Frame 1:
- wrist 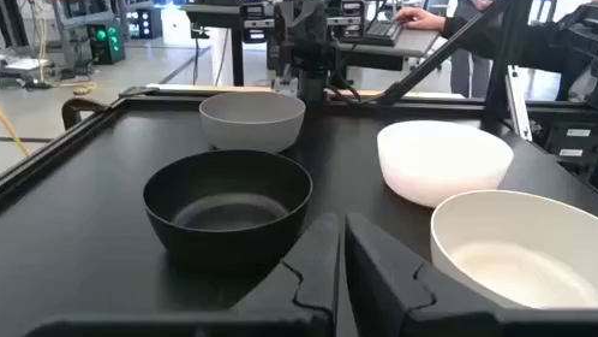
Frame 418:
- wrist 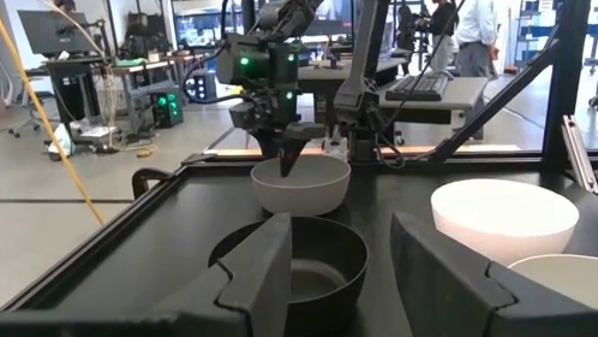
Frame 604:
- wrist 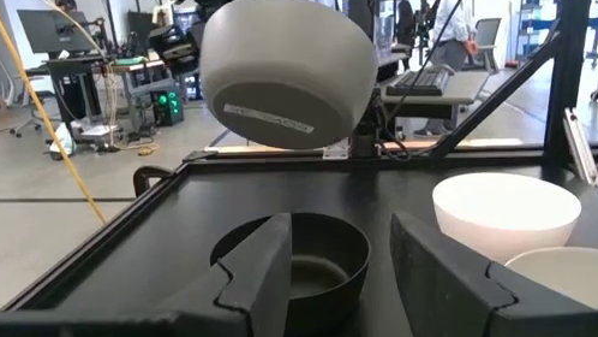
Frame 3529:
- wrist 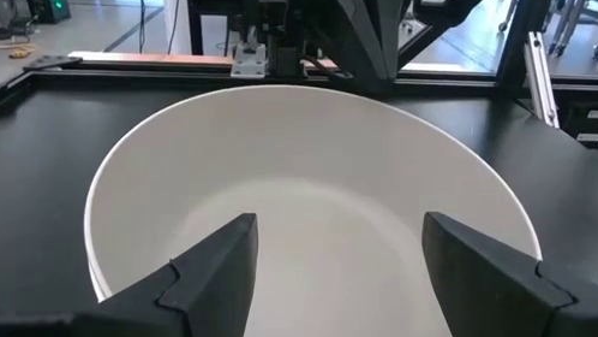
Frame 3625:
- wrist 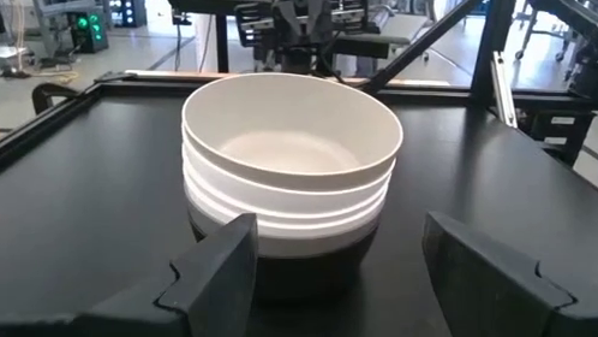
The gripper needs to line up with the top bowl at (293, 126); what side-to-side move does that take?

0.023 m left.

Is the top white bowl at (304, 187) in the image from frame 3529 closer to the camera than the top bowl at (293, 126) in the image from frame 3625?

Yes.

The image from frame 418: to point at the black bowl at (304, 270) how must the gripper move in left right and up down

0.014 m left and 0.216 m down.

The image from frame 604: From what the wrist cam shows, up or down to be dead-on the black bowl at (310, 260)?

Down.

